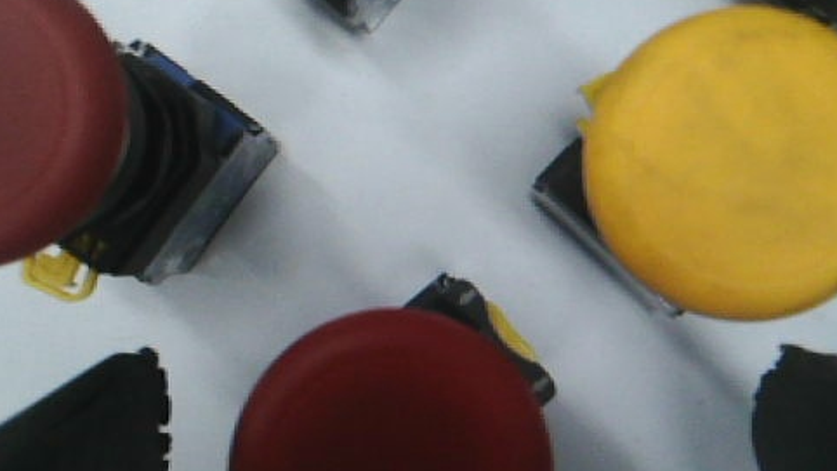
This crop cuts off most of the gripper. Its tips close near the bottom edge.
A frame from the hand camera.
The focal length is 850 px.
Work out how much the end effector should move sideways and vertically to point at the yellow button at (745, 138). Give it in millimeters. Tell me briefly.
Correction is 33 mm to the right and 45 mm up.

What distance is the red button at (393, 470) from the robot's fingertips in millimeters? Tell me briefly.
My estimate: 20 mm.

